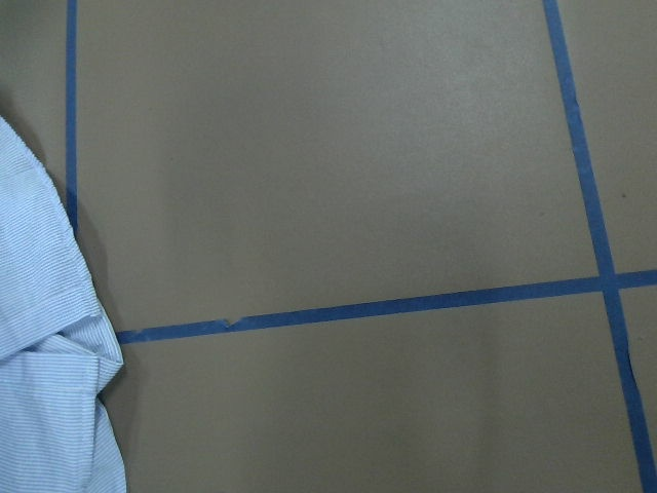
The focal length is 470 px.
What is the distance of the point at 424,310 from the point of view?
328mm

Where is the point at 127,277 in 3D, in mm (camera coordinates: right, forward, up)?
(-158, 372, -26)

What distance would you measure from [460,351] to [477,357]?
0.039 ft

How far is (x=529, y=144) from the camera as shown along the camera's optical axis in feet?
1.108

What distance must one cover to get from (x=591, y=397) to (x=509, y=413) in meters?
0.052

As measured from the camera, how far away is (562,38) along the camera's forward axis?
1.140 ft

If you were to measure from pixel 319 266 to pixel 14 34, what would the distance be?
0.362 metres

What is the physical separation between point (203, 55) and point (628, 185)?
337 mm

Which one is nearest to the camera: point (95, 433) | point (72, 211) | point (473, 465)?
point (473, 465)

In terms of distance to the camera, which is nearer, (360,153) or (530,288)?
(530,288)

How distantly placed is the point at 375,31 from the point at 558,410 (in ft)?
0.996

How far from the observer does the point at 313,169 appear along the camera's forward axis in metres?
0.360

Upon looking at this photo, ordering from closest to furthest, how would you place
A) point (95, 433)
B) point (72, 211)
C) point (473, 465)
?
point (473, 465), point (95, 433), point (72, 211)

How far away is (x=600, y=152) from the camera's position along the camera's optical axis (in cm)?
32.9

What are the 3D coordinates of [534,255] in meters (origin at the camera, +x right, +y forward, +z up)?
(0.140, 0.324, -0.007)

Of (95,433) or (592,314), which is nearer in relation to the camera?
(592,314)

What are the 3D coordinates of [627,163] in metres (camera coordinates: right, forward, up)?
(0.204, 0.325, 0.056)

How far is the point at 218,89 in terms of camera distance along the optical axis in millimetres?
385

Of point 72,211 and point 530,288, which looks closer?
point 530,288

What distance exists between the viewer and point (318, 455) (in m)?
0.323

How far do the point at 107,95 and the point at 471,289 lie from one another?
33.7cm

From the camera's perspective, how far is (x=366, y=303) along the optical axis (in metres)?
0.335

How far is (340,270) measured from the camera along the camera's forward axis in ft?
1.124
